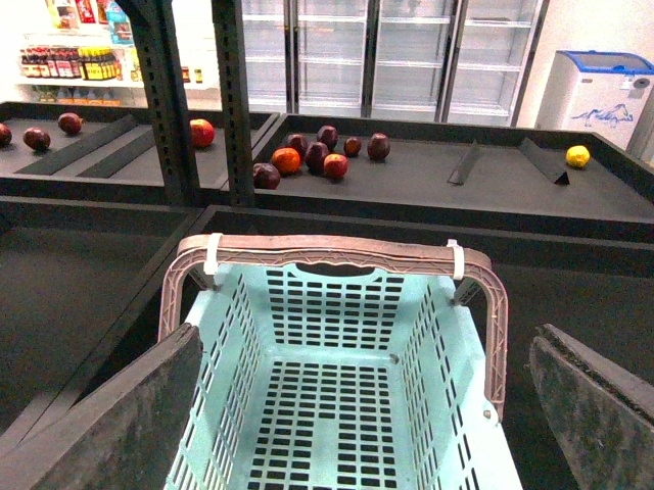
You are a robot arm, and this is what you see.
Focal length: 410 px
How far away does the open basket seen at column 337, row 338 sit from the point where this was shot? Reply in plain English.
=> About 625mm.
How far away does the spot at pixel column 113, row 470 sit from the point where this was shot? Reply in plain English.
=> About 69mm.
How far away does the spot at pixel column 499, row 305 sit from the point where this was shot? Reply in plain English.
=> About 333mm.
How far away does the spot at pixel column 604, row 470 sit from the point where this was shot? Reply in plain English.
=> About 77mm.
How far away does the spot at pixel column 91, row 435 sit from the point where this was shot? Reply in plain English.
=> About 65mm.
